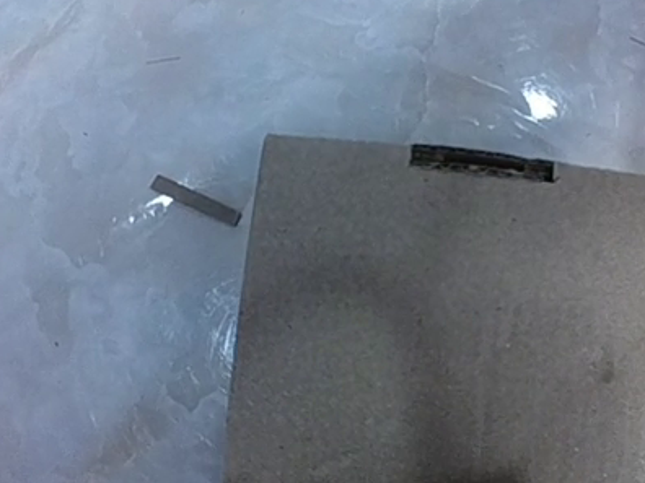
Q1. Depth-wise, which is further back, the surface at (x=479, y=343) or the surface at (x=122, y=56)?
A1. the surface at (x=122, y=56)

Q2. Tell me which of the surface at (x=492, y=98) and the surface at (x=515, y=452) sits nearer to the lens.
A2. the surface at (x=515, y=452)

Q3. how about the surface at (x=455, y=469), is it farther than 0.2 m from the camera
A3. no

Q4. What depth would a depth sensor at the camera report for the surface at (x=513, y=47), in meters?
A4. approx. 0.176 m

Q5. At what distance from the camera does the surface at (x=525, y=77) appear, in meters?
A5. approx. 0.173 m

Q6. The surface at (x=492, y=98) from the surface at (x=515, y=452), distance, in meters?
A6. approx. 0.115 m

